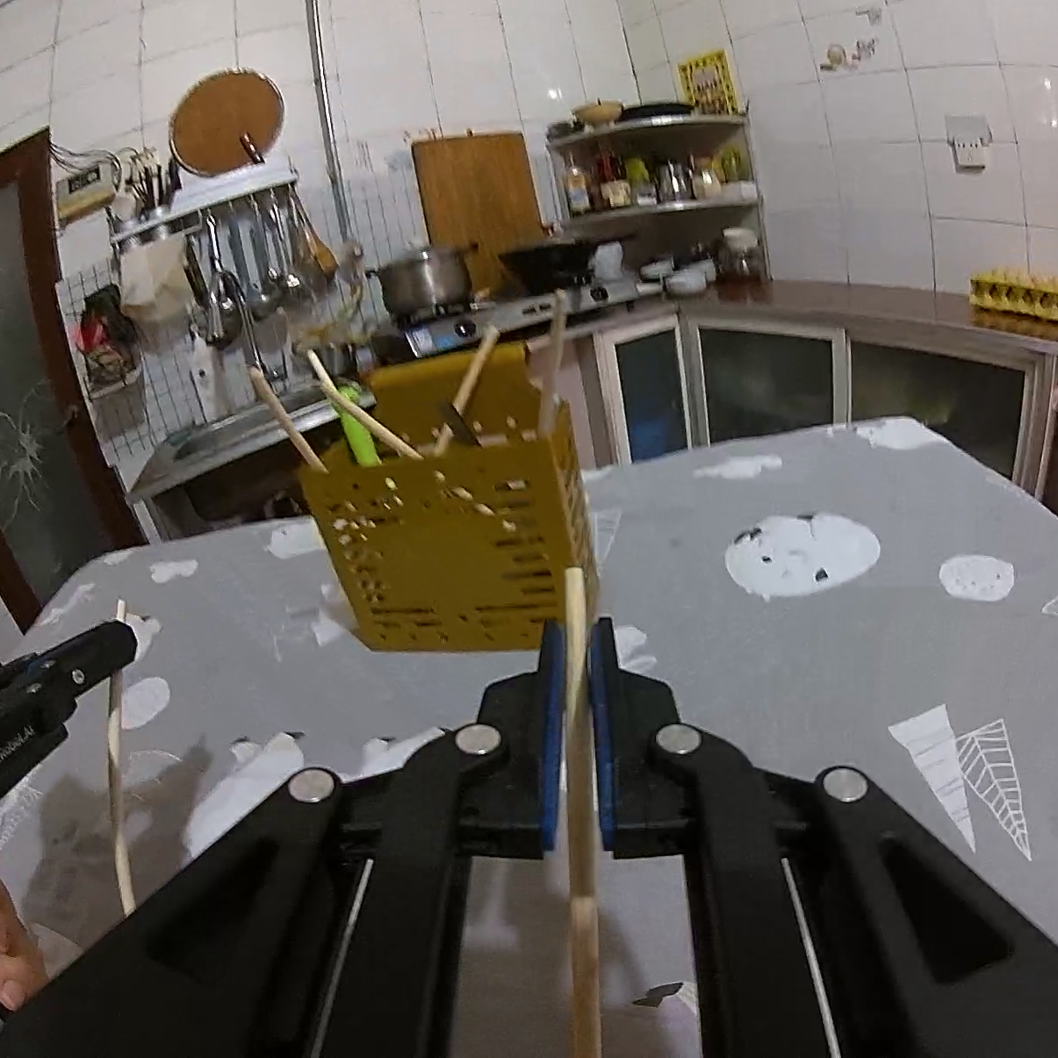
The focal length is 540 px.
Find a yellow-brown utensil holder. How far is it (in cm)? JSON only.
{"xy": [451, 552], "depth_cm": 29.6}
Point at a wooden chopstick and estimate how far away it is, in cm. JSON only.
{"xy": [485, 346], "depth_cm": 32.1}
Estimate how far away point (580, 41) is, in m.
1.671
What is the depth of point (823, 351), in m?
1.231
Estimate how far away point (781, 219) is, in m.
1.700
